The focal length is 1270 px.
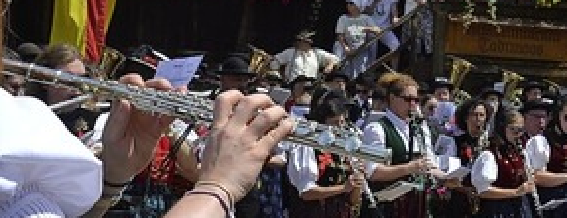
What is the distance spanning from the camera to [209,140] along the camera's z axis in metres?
2.13

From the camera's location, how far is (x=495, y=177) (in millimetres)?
10176

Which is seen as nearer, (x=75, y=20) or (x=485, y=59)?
(x=75, y=20)

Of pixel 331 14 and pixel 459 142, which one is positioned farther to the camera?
pixel 331 14

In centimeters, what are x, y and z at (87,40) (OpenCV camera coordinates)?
(-189, -66, 1234)

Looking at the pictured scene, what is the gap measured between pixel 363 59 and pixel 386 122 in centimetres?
850

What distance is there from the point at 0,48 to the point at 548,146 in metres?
9.02

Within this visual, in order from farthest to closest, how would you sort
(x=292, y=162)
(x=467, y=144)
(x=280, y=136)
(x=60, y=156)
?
(x=467, y=144)
(x=292, y=162)
(x=280, y=136)
(x=60, y=156)

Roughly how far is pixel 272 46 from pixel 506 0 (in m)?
3.95

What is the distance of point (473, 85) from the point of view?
17480mm

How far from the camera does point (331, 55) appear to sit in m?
17.9

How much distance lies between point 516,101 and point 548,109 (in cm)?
264

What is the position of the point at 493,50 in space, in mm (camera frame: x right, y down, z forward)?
(2874, -810, 17402)

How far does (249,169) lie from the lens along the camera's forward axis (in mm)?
2091

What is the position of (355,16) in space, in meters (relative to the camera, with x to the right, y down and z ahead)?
(1.05, -1.35, 18.56)

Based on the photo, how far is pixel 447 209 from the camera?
11062 mm

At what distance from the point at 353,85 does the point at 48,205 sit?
13.2m

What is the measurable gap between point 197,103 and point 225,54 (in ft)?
55.0

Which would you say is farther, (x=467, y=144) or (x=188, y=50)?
(x=188, y=50)

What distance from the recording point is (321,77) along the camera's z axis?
15.8 meters

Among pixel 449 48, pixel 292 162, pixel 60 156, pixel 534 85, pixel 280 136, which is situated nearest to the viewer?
pixel 60 156

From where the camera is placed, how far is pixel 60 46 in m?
6.27

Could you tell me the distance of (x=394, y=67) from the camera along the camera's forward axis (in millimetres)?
18008
